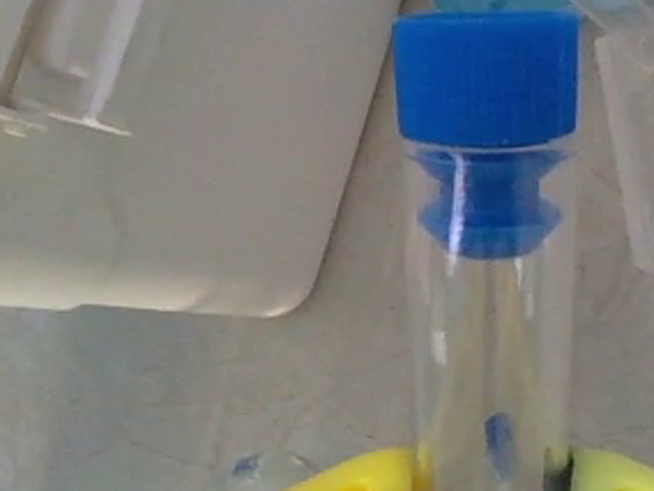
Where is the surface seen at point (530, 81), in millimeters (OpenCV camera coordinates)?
(16, -13, 70)

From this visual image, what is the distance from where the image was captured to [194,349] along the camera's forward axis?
16.38 inches

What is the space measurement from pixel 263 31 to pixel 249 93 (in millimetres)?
22

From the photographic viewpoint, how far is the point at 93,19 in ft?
0.817

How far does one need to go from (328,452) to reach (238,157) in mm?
119

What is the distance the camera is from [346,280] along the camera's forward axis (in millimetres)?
366

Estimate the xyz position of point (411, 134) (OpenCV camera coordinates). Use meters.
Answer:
(0.007, -0.009, 0.077)

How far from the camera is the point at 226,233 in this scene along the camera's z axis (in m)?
0.322

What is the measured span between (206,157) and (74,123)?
0.182ft

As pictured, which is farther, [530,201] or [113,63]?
[113,63]

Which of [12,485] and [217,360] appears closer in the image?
[217,360]

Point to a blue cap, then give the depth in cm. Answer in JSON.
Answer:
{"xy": [487, 81], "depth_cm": 7.1}

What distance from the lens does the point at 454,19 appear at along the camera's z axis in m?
0.071

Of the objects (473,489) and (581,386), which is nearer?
(473,489)

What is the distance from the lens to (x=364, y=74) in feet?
1.180

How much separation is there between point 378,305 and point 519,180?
28.0cm

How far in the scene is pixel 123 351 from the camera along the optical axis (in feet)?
1.471

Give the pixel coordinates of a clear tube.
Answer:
[484, 298]

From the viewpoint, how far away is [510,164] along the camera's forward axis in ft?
0.240
